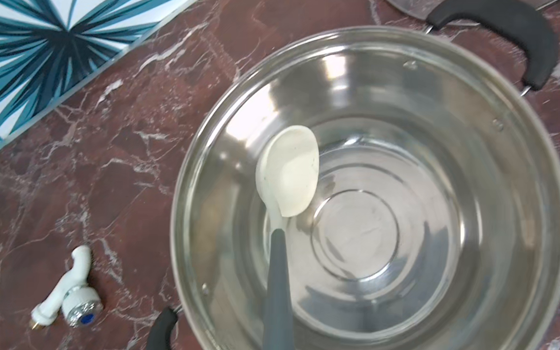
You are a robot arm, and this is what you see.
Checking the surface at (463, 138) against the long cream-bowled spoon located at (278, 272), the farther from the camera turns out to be the surface at (463, 138).
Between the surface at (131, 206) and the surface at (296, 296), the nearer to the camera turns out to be the surface at (296, 296).
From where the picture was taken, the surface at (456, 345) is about 22cm away.
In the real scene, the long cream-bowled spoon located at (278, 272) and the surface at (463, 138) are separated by 20cm, point to point.
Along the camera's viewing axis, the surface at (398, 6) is 38cm out.
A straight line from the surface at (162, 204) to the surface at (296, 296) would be 20cm long.
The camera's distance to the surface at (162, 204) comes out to 41cm.
